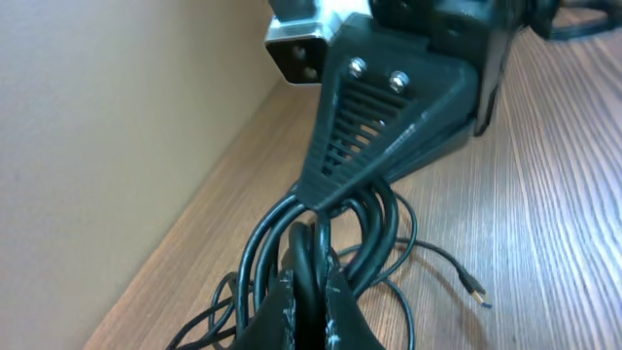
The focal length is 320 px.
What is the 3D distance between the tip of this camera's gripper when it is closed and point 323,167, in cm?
5.2

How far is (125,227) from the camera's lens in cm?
46.7

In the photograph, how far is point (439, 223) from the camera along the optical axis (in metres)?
0.351

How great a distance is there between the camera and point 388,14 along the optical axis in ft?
0.406

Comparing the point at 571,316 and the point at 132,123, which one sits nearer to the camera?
the point at 571,316

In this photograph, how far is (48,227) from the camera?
38.0 cm

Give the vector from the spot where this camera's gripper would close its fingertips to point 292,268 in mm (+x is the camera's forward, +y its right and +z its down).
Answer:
(-1, -5, -6)

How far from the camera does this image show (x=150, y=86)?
514 millimetres

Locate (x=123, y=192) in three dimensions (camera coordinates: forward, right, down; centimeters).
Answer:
(46.7, -28.0, 2.6)

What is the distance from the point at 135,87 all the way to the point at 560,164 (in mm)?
588

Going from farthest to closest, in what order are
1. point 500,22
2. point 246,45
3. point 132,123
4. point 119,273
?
point 246,45
point 132,123
point 119,273
point 500,22

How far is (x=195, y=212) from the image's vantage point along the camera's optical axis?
1.763 feet

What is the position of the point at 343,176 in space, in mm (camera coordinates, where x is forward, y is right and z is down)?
(125, 13, 0)

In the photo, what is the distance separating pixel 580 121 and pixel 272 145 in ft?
1.547

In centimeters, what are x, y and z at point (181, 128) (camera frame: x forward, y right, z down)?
(56.6, -23.5, -8.5)

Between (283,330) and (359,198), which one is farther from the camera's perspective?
(359,198)

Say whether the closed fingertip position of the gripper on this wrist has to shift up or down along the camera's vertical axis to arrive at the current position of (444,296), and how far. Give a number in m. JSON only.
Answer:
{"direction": "down", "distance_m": 0.078}

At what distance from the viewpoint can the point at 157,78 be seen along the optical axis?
0.528 metres

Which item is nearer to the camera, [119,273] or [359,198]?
[359,198]

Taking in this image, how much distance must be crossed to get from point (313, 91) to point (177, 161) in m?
0.347

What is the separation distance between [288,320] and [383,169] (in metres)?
0.076

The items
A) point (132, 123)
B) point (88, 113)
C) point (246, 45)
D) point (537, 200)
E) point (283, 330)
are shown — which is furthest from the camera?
point (246, 45)

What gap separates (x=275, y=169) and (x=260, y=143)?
0.366 feet

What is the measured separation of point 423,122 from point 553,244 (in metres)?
0.268

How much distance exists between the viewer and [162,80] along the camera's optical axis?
0.535m

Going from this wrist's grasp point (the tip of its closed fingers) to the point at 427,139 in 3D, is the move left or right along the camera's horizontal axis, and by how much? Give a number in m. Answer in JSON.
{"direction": "right", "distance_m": 0.046}

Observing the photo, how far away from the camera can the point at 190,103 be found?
1.927ft
